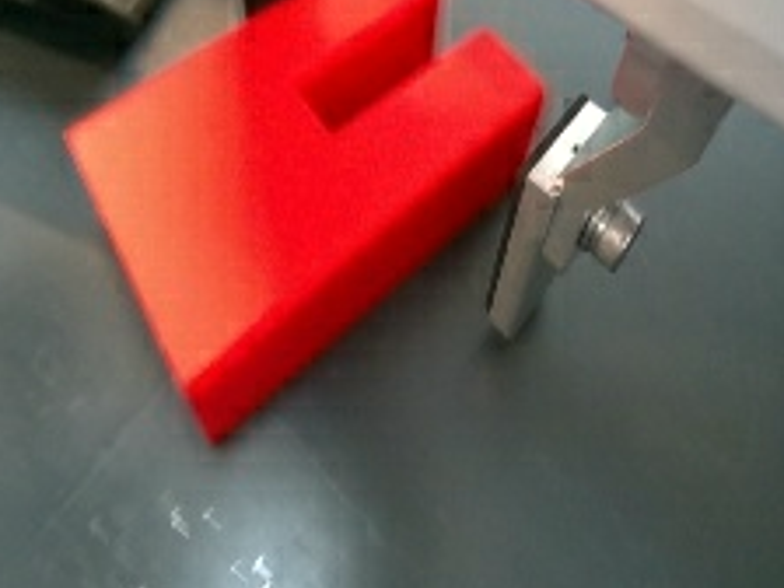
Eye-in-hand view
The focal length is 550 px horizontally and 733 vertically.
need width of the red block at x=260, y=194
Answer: 0.075 m.
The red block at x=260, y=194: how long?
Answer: 0.113 m.
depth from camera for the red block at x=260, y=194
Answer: 0.136 m.
